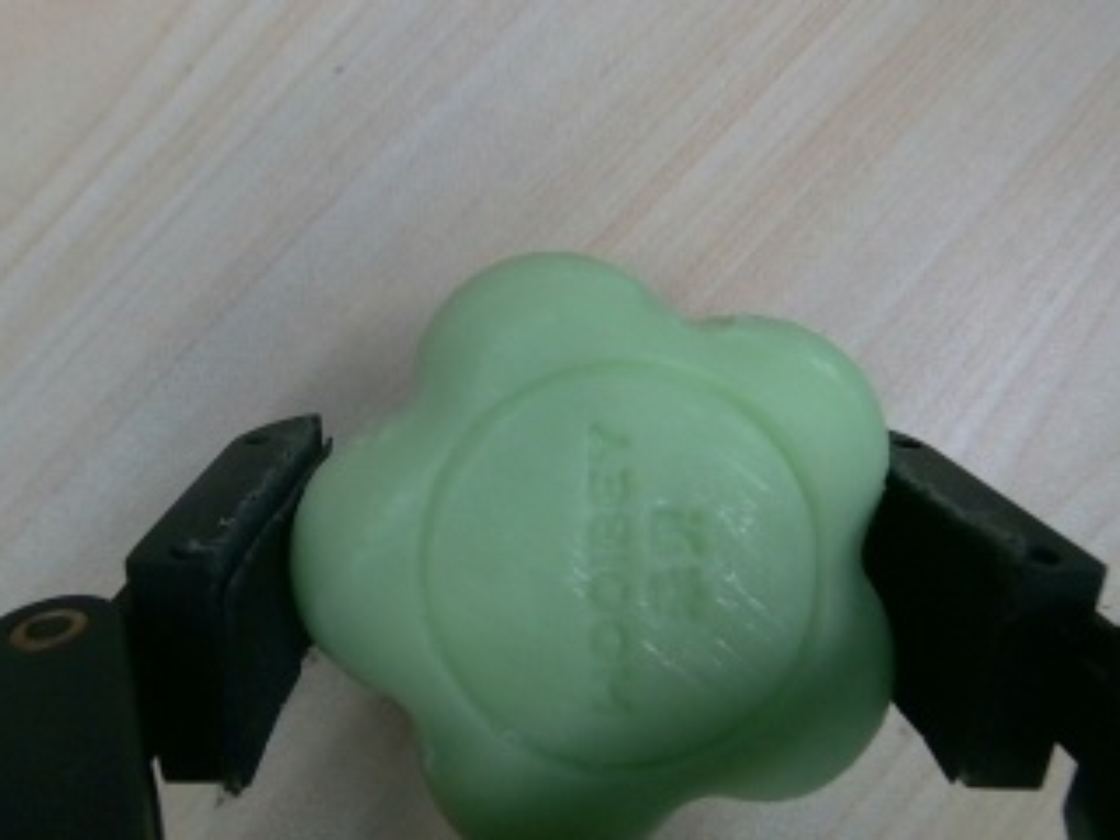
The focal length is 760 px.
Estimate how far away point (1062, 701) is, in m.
0.069
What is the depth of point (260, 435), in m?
0.089
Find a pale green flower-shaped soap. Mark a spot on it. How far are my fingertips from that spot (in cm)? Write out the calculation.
Where the fingertips would meet: pixel (569, 470), depth ≈ 11.4 cm
Pale green flower-shaped soap: pixel (579, 579), depth ≈ 7.0 cm
Forward = object depth − fingertip depth = 7.0 − 11.4 = -4.4 cm
Right of the fingertips ≈ -0.3 cm
Down from the fingertips ≈ 0.7 cm
Total distance = √(forward² + right² + down²) = √((-4.4)² + (-0.3)² + 0.7²) = 4.5 cm
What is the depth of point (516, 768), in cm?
7.2
